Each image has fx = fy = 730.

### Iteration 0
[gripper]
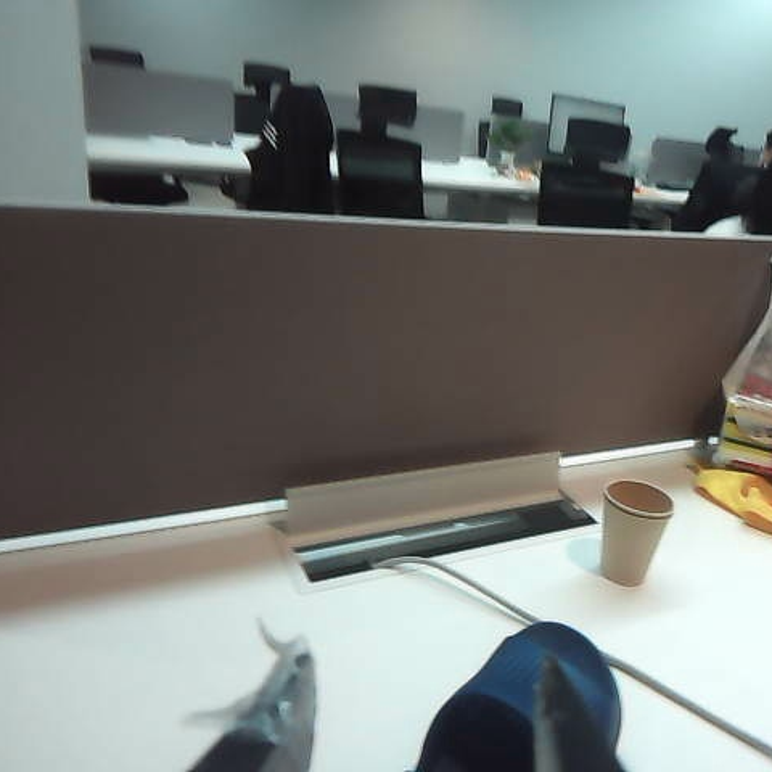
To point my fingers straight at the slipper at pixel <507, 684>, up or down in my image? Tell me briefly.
Move the hand down.

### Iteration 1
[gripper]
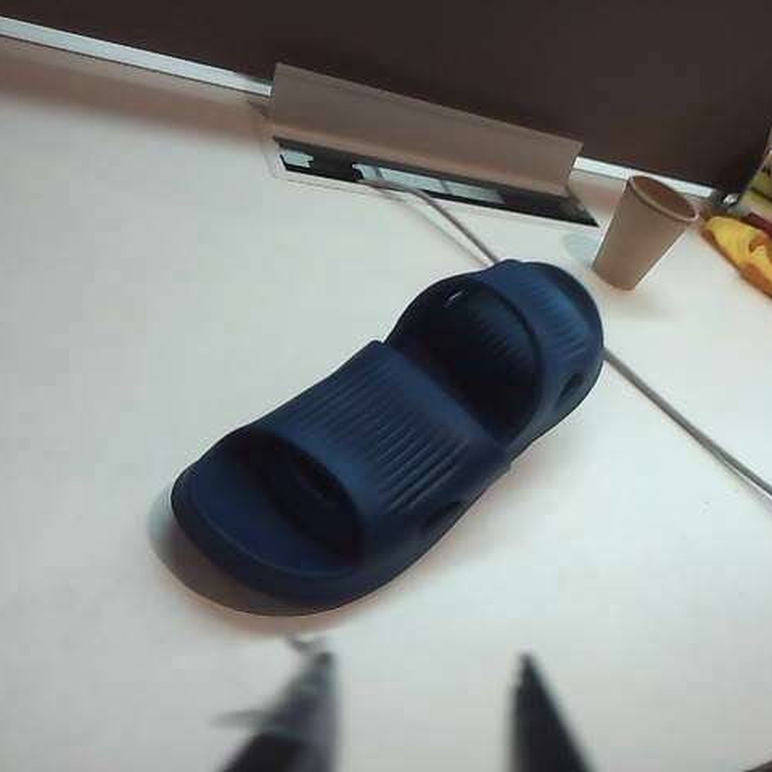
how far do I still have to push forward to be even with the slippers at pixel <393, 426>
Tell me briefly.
Looks like 10.4 inches.
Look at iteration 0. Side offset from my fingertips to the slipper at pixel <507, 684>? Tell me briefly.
Around 0.6 inches to the right.
